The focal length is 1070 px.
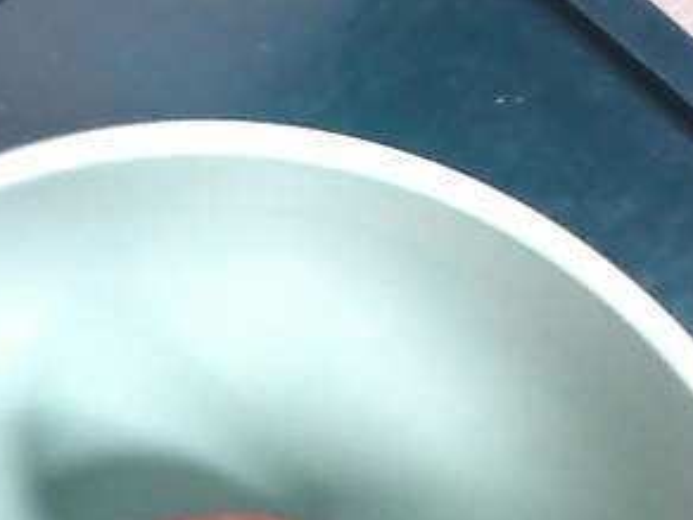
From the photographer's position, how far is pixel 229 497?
0.16m

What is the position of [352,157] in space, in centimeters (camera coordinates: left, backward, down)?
(-0.1, -12.4, -1.1)

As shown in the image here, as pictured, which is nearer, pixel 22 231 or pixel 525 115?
pixel 22 231

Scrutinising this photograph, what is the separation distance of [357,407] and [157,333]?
0.03 meters

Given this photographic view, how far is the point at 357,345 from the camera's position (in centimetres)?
14.3

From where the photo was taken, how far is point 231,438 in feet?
0.51

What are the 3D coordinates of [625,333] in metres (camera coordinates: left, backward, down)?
(-0.031, -0.125, 0.008)

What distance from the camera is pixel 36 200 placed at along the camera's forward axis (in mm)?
120

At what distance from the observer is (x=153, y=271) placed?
0.14m

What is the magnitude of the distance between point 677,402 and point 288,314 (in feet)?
0.16

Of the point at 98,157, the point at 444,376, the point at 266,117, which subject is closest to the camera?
the point at 98,157

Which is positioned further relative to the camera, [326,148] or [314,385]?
[314,385]

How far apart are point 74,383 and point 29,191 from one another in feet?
0.12

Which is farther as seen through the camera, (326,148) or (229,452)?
(229,452)

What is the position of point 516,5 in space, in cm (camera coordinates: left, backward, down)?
(-3.0, -21.1, -4.6)

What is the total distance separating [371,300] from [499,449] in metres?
0.03

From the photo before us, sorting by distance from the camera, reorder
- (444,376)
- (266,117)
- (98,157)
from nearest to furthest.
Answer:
1. (98,157)
2. (444,376)
3. (266,117)

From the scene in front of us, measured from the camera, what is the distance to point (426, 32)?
0.20m

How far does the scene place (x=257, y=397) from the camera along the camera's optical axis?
0.496 ft

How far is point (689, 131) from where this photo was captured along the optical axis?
20.9 centimetres

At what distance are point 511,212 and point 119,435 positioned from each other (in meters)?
0.07

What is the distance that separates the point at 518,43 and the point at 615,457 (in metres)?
0.10

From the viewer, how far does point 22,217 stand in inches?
4.76
